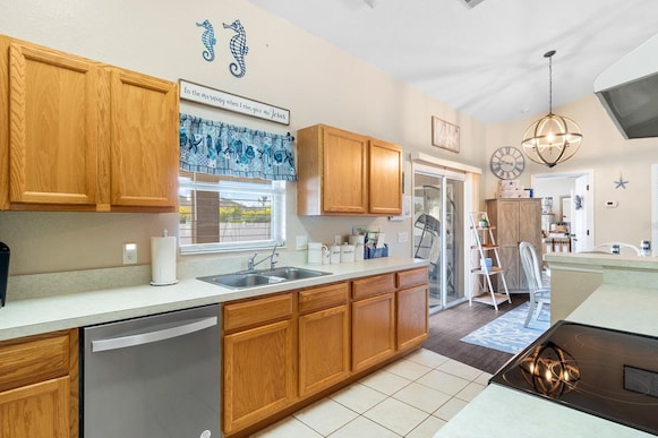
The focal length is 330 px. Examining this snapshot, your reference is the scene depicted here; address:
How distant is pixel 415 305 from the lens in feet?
11.0

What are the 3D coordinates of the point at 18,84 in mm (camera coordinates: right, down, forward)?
(-1458, -631, 1552)

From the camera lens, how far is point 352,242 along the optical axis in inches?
140

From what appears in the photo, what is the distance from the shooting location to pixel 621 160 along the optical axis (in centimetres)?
536

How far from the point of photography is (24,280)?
5.81 ft

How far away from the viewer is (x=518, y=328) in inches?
166

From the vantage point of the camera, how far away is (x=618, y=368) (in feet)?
3.15

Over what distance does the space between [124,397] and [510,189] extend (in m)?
6.12

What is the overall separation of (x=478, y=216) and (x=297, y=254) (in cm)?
407

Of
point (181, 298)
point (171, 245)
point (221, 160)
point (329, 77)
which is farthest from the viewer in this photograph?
point (329, 77)

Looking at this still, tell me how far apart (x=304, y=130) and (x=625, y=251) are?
5394 millimetres

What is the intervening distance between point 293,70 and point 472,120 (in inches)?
160

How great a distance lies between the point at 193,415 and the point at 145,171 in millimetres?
1397

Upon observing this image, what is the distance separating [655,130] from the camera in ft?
5.78

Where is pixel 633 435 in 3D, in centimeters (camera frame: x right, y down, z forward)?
(59, 42, 65)

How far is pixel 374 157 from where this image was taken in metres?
3.42

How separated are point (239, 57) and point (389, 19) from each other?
1.45m

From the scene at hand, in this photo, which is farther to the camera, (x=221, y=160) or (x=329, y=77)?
(x=329, y=77)

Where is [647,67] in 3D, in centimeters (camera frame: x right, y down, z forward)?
(99, -47, 108)

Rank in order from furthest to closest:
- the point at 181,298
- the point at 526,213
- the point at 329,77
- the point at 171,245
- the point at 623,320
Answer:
the point at 526,213
the point at 329,77
the point at 171,245
the point at 181,298
the point at 623,320

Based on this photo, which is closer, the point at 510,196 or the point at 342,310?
the point at 342,310

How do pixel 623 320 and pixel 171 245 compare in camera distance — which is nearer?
pixel 623 320

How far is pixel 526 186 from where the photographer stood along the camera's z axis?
6242 mm
